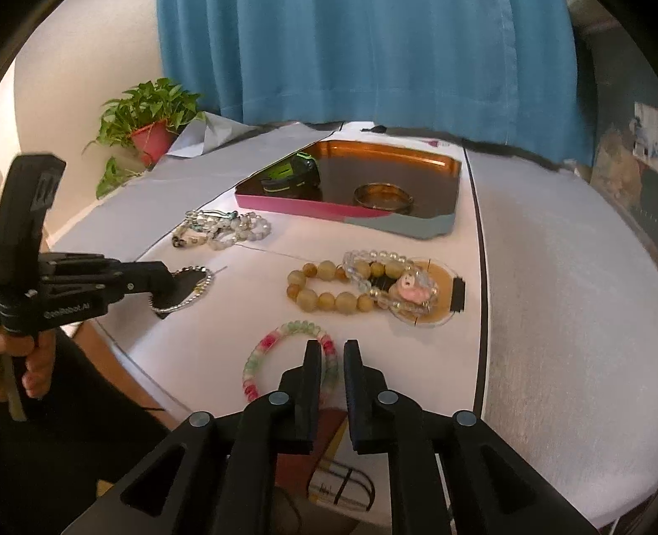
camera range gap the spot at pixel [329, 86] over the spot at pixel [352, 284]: 37.7 centimetres
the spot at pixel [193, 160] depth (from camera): 58.0 centimetres
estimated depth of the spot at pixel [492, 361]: 11.6 centimetres
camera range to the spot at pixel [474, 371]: 11.4 centimetres
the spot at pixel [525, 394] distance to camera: 9.6 centimetres
